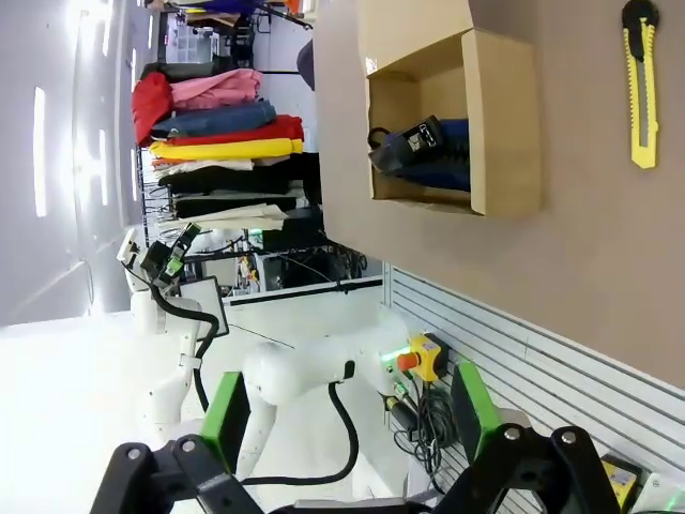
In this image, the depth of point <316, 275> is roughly 3.613 m.
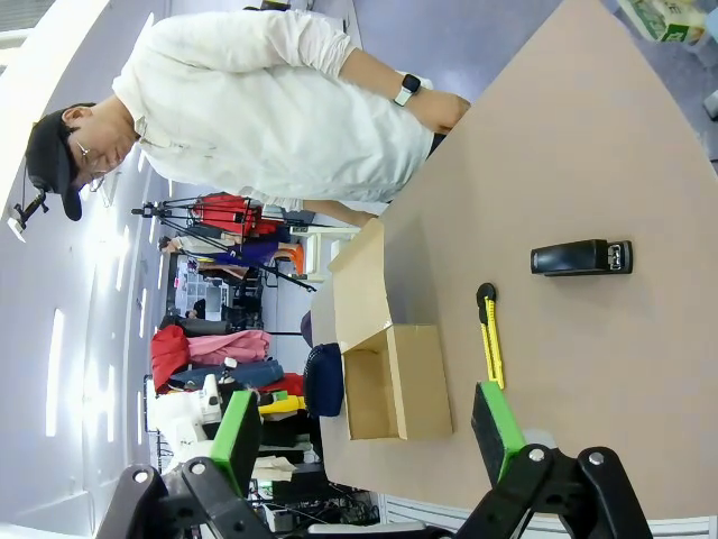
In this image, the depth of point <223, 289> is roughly 6.554 m.
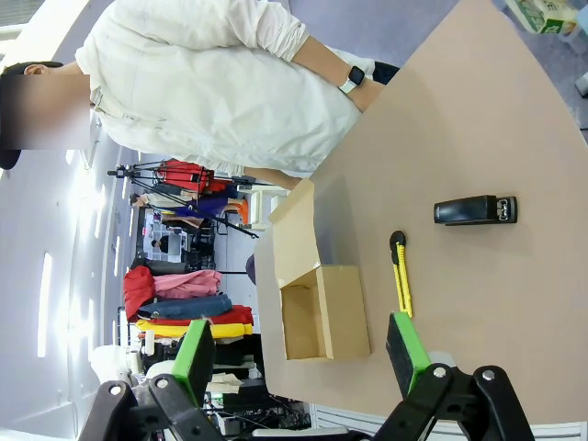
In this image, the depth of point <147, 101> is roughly 0.626 m.
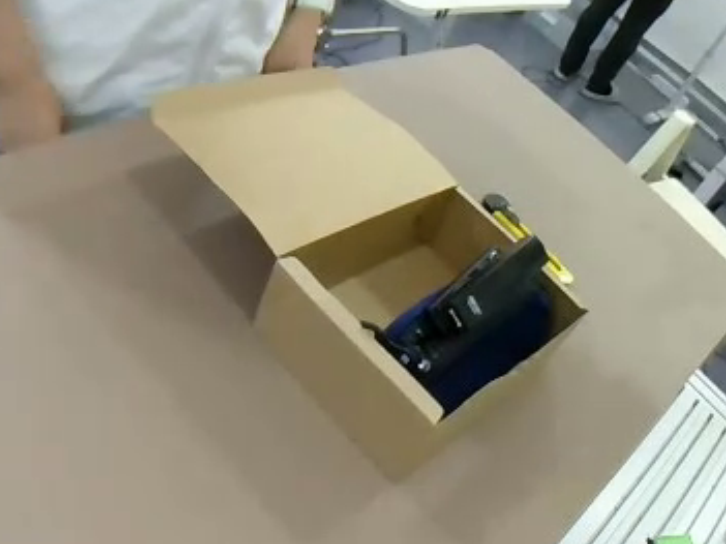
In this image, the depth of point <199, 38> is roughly 0.809 m.
